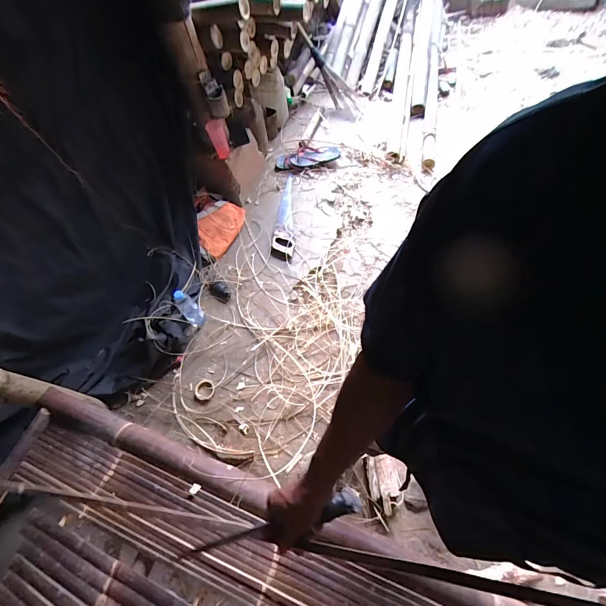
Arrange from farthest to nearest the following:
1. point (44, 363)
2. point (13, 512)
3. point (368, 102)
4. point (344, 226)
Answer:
point (368, 102), point (344, 226), point (44, 363), point (13, 512)

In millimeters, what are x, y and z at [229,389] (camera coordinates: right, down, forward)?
(-285, 338, 1362)

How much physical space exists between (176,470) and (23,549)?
426mm

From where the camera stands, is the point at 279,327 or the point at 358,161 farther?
the point at 358,161

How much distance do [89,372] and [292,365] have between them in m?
0.79

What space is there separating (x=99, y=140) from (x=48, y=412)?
992mm

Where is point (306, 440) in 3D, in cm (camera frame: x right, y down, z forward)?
(1.3, 48.6, 123.8)

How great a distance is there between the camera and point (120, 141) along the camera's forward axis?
1394 millimetres

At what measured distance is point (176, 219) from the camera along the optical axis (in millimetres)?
1579

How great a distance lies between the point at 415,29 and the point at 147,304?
2351 millimetres

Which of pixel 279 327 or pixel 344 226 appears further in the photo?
pixel 344 226

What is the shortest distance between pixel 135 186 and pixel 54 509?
3.827 feet

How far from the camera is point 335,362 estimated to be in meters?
1.37

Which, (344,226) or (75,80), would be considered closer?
(75,80)

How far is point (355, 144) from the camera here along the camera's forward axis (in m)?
1.88

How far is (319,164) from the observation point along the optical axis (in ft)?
5.99

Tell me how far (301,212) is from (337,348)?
28.19 inches

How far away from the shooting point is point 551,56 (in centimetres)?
211.6

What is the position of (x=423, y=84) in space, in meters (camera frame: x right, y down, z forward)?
(0.692, -1.251, 2.004)

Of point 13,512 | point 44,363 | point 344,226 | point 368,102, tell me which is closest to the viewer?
point 13,512

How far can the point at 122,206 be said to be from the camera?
55.39 inches

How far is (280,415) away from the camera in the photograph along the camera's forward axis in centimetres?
129.9

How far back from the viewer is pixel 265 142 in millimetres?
1889
